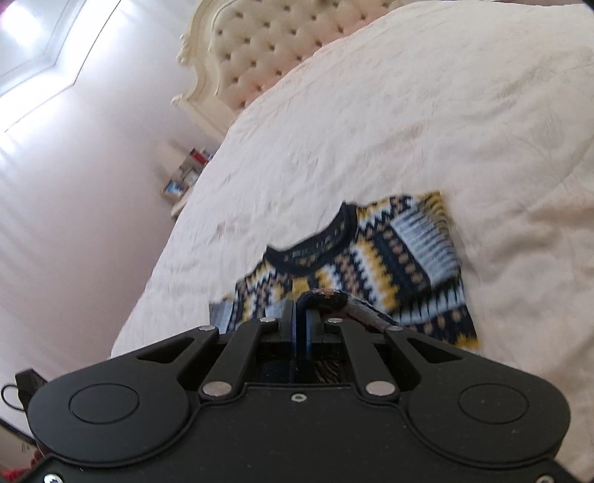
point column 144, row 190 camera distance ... 1.85 metres
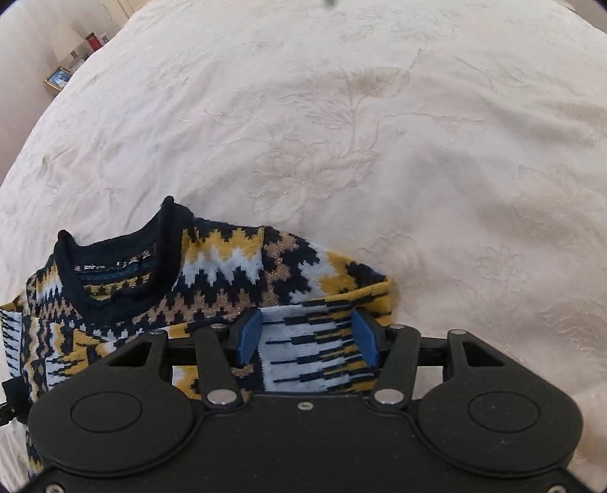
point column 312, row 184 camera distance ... 0.19 metres
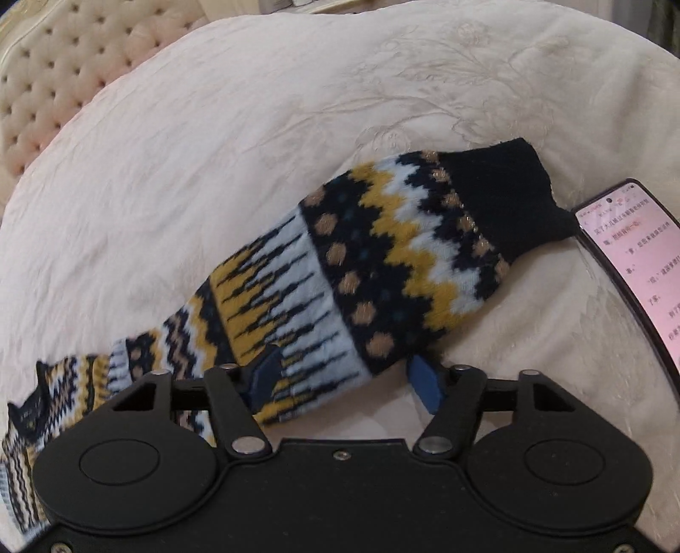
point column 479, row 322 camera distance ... 0.14 metres
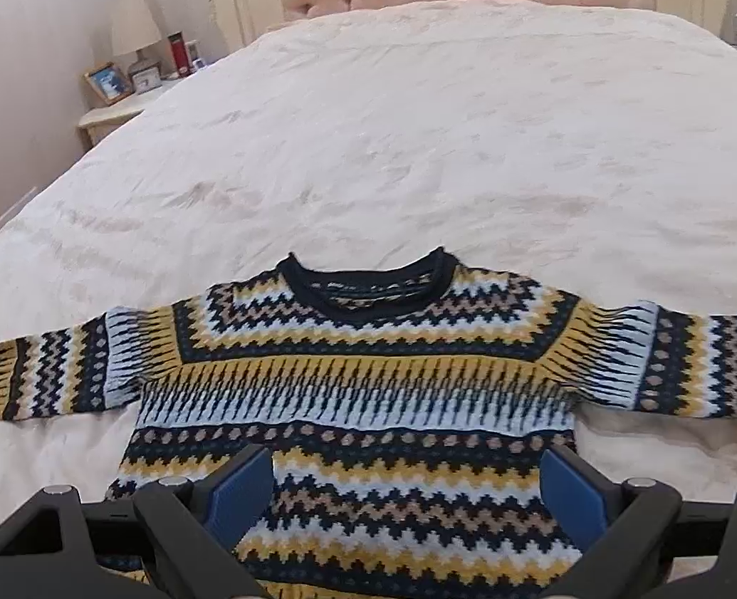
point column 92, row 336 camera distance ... 0.57 metres
